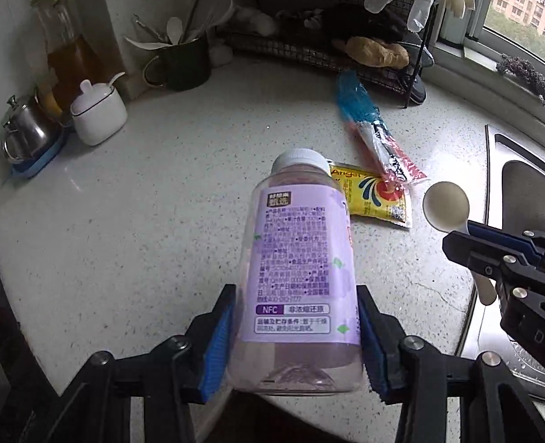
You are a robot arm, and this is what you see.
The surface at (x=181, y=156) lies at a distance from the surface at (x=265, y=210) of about 23.8 cm.
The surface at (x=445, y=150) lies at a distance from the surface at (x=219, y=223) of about 29.6 cm.
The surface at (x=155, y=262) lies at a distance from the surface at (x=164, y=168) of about 11.8 cm.
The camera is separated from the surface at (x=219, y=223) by 25.0 cm.
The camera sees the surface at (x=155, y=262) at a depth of 23.0 cm.
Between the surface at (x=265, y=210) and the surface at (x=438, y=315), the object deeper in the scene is the surface at (x=438, y=315).
